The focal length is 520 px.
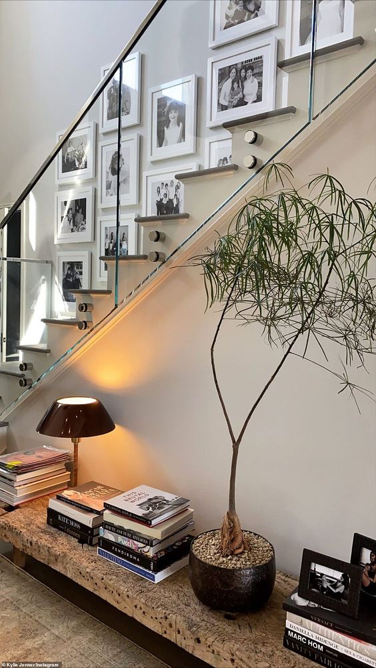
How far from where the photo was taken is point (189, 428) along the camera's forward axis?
7.54ft

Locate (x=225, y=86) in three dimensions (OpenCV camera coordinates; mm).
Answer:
(155, -1019, 2154)

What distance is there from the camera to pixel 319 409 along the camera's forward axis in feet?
6.29

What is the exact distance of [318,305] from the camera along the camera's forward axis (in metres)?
1.56

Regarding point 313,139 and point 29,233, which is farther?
point 29,233

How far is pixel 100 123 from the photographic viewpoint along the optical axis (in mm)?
2387

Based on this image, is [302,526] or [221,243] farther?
[302,526]

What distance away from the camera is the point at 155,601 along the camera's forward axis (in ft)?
5.71

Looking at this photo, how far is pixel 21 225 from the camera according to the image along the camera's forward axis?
110 inches

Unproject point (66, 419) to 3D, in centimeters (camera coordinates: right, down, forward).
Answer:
(-54, 38, 233)

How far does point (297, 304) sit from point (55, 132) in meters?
2.93

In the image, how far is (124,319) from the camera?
2.51 meters

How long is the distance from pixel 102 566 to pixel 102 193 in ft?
5.10

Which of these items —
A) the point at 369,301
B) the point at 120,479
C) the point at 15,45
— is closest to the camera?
the point at 369,301

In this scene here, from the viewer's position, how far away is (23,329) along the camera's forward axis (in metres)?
2.86

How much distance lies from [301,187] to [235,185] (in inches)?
9.6

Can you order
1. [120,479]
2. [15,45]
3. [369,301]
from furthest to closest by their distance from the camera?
1. [15,45]
2. [120,479]
3. [369,301]

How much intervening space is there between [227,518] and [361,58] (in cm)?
156

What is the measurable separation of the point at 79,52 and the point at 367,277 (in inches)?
115

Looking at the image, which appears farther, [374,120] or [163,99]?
[163,99]

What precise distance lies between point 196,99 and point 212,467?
1.51m

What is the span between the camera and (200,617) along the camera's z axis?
5.45ft

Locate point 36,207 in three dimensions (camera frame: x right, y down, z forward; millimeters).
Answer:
(-789, -661, 2727)
